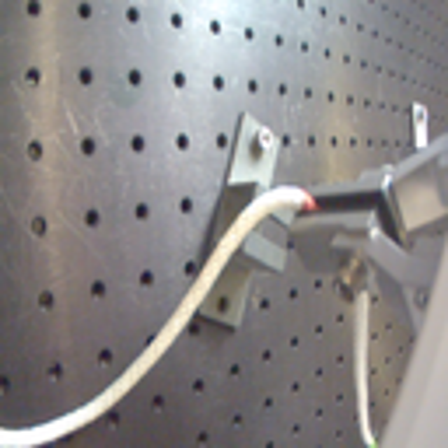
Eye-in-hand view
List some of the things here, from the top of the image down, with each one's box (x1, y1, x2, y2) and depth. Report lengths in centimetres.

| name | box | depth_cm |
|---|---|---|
| gray metal bracket | [410, 102, 427, 150] | 34.1 |
| gray metal bracket | [200, 112, 294, 329] | 21.1 |

